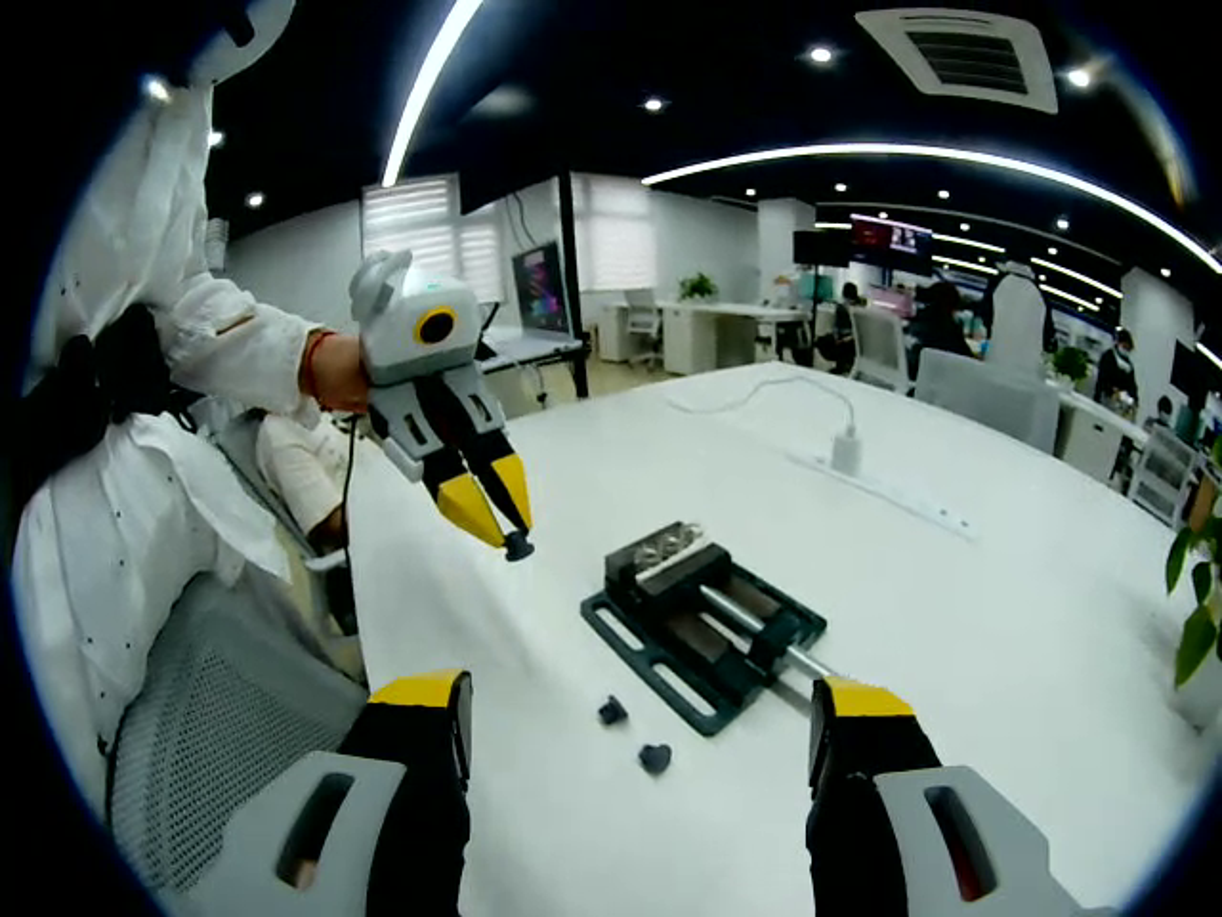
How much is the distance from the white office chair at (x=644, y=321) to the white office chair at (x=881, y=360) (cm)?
Straight-line distance, the white office chair at (x=644, y=321) to the white office chair at (x=881, y=360): 290.2 cm.
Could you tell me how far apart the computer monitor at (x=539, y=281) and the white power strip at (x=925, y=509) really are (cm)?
The direct distance between the computer monitor at (x=539, y=281) and the white power strip at (x=925, y=509) works out to 92.9 cm.
